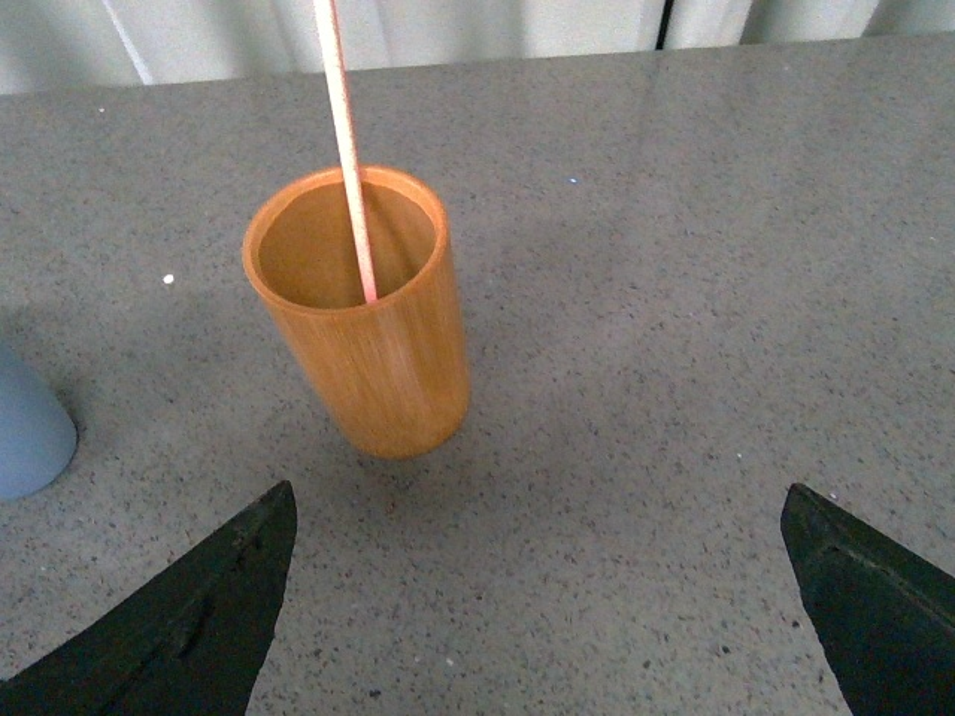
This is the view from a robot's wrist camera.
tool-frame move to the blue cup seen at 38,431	left 9.1 in, then down 4.2 in, then forward 6.4 in
